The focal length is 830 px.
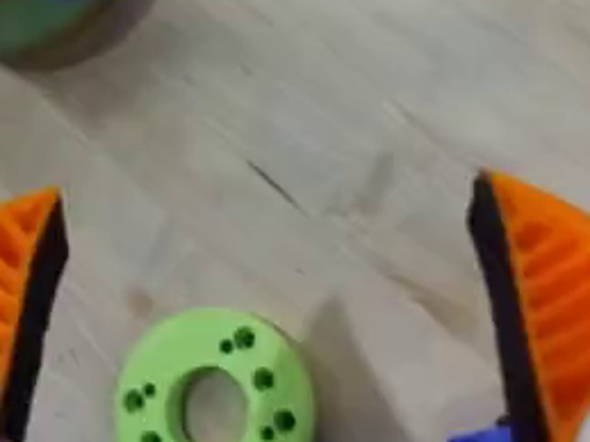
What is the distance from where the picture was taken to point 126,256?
16.12 inches

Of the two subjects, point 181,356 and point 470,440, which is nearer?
point 470,440

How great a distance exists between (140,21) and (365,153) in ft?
0.47

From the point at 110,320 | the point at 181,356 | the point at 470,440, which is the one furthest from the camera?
the point at 110,320

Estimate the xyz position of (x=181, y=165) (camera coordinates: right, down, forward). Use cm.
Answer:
(-5.7, -2.8, 41.3)

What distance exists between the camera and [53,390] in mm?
404

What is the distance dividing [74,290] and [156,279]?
0.144ft

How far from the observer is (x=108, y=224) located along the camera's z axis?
0.41m

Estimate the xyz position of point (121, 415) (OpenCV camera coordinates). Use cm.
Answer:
(-7.7, 8.6, 37.2)

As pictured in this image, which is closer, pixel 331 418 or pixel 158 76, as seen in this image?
pixel 331 418

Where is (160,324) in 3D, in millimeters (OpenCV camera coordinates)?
(-61, 47, 377)

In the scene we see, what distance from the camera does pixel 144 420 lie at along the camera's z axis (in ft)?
1.21

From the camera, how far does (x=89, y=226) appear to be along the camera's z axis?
0.42 meters

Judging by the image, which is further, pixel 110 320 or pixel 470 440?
pixel 110 320

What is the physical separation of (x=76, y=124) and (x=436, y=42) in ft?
0.62

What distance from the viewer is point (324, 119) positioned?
0.40 m

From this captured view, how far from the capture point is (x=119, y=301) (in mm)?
406

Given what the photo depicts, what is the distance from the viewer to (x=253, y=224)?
0.40 metres

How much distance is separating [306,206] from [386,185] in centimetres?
3.8

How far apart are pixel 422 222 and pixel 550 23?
109mm

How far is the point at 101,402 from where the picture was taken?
15.66 inches

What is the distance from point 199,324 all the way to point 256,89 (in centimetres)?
12.0

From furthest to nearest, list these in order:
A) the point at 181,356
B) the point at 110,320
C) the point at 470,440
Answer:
the point at 110,320 > the point at 181,356 > the point at 470,440
